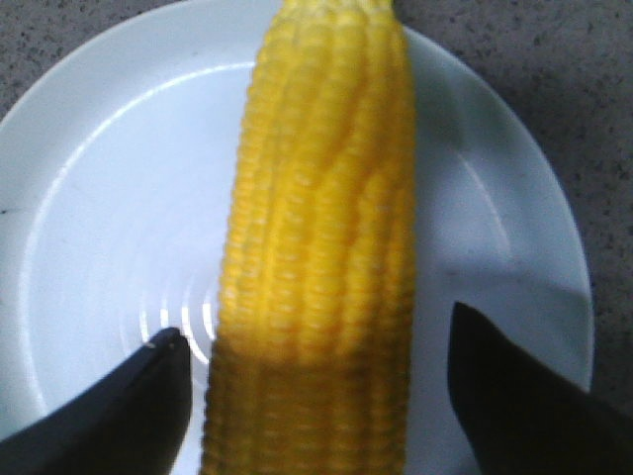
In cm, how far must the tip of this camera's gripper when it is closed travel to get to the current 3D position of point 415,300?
4.4

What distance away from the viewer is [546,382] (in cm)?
8.3

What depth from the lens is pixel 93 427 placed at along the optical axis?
0.07 m

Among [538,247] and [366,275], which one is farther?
[538,247]

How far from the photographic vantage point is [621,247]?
0.14 meters

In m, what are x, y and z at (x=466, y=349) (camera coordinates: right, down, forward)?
(0.033, 0.027, 0.107)

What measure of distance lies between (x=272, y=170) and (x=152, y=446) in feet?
0.20

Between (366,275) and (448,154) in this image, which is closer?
(366,275)

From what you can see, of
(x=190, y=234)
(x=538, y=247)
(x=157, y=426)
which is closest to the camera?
(x=157, y=426)

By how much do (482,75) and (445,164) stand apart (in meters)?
0.03

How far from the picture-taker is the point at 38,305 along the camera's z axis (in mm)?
157

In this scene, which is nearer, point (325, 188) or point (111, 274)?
point (325, 188)

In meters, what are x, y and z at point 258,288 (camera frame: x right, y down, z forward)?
(-0.012, 0.014, 0.107)

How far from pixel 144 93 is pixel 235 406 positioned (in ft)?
0.32

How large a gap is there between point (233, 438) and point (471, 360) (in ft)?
0.17

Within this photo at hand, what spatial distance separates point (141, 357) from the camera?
0.10 meters

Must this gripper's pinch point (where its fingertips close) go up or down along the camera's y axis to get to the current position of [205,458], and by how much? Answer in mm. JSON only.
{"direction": "down", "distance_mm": 20}

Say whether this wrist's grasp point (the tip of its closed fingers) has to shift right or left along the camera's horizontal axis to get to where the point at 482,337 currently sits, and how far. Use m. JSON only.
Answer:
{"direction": "right", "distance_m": 0.032}

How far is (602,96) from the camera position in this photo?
146 millimetres

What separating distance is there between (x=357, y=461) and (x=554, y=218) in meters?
0.08

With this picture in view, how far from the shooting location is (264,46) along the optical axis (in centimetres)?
12.1

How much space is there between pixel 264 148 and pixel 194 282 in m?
0.06

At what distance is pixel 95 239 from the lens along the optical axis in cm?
15.9

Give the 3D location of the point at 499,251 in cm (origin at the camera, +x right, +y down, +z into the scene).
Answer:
(5.4, 0.7, 14.2)

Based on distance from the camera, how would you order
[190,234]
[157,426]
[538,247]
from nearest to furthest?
1. [157,426]
2. [538,247]
3. [190,234]

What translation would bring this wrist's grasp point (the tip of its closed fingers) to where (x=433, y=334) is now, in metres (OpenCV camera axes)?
(0.033, 0.001, 0.031)

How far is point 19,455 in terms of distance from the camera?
67 mm
